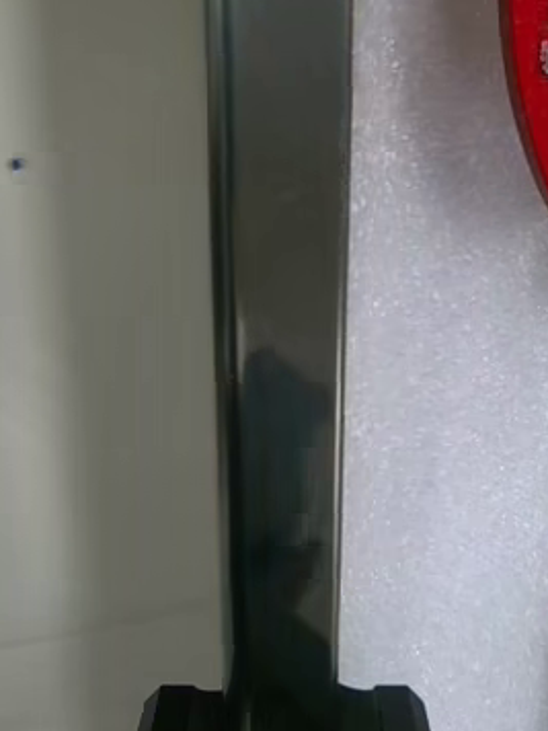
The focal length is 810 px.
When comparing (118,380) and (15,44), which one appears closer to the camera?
(15,44)

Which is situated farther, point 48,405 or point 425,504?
point 425,504

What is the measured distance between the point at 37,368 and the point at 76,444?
15mm

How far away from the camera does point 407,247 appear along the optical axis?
0.14 m

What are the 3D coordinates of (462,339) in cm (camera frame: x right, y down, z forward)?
(3.5, -0.5, 15.1)

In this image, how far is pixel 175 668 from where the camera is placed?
0.521 feet

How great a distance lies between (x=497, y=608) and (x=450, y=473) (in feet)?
0.13

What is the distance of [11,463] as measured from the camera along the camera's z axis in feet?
0.44

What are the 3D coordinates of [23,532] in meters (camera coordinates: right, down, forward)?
(-0.042, 0.028, 0.139)

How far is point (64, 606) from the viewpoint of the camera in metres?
0.15

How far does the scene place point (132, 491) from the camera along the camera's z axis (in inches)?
5.57

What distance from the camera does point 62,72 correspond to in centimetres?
11.2

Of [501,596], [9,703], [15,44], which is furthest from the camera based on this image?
[501,596]

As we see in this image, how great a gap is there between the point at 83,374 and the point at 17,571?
0.04m

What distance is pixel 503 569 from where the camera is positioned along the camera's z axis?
175 millimetres

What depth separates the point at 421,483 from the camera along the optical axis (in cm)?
16.0

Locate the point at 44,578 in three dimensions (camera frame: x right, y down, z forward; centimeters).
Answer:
(-4.0, 3.7, 14.3)

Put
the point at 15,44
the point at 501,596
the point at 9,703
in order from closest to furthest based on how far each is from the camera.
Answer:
the point at 15,44, the point at 9,703, the point at 501,596

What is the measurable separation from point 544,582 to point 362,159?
0.10 meters

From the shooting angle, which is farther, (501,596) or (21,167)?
(501,596)

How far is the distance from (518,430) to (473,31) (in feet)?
0.25

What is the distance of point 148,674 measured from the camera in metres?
0.16

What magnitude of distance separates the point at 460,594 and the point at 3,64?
13.5cm
